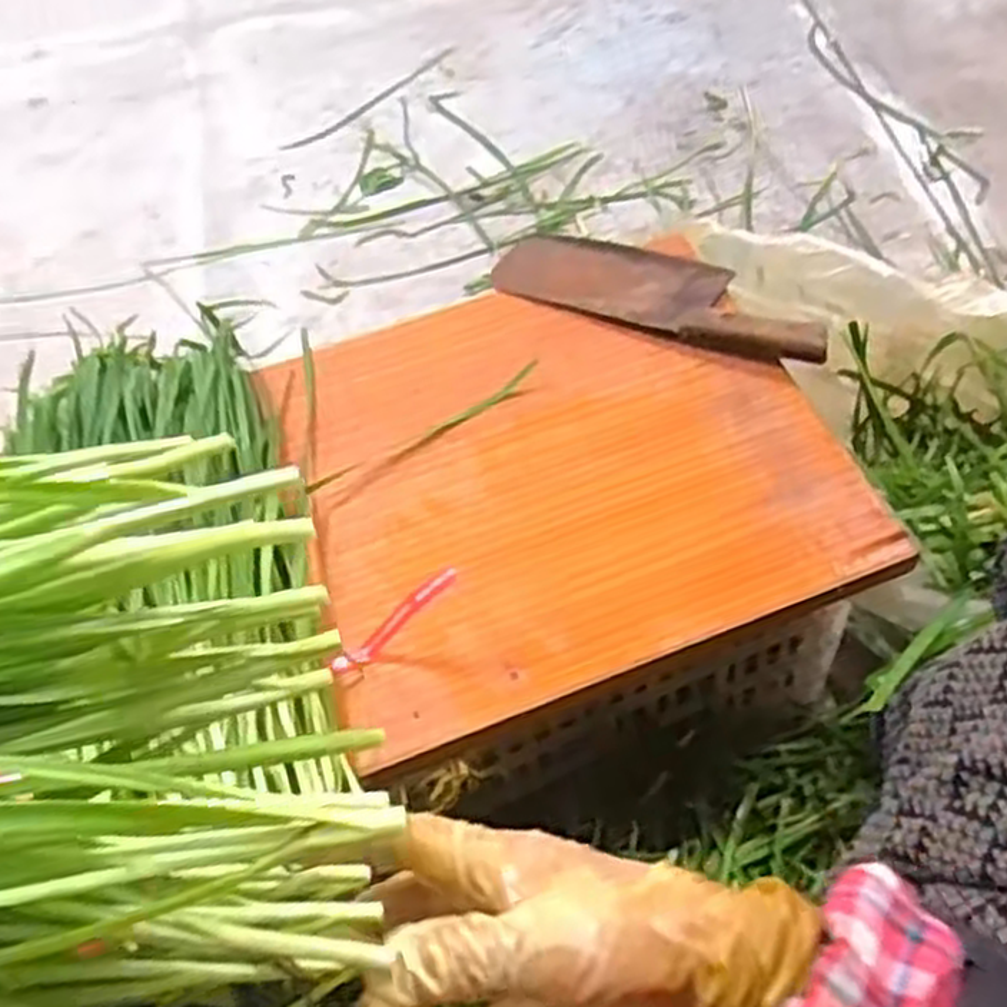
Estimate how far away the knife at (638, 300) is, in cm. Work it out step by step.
Edge pixels: (503, 253), (827, 334)
Real size parallel to the image plane ~ 26.5 cm
Size in pixels = sqrt((827 - 503)**2 + (334 - 253)**2) = 334 px
Focal length ~ 1050 px
Depth = focal length * real size / size in pixels = 1050 * 26.5 / 334 = 83.3 cm
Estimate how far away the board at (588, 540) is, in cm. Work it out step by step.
Edge pixels: (340, 716), (911, 536)
Real size parallel to the image plane ~ 42.8 cm
Size in pixels = sqrt((911 - 340)**2 + (716 - 536)**2) = 599 px
Depth = focal length * real size / size in pixels = 1050 * 42.8 / 599 = 75.0 cm
